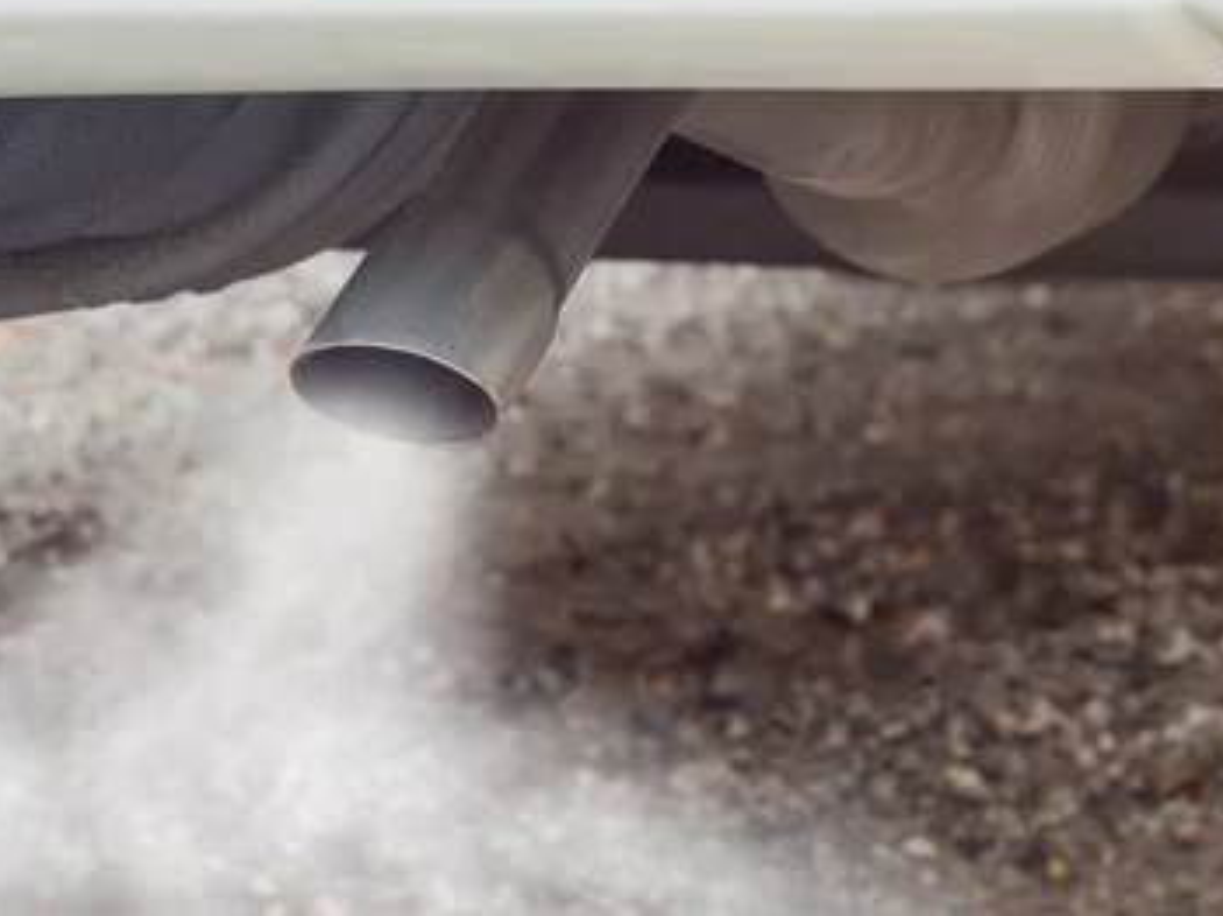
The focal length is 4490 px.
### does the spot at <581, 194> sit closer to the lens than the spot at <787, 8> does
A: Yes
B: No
B

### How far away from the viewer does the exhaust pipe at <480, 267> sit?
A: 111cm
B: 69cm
A

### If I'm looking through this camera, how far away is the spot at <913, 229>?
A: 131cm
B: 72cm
A

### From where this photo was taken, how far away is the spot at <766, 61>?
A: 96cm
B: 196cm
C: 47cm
A

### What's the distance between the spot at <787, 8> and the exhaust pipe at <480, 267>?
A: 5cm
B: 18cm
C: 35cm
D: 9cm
B

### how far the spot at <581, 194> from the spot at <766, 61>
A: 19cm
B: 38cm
A

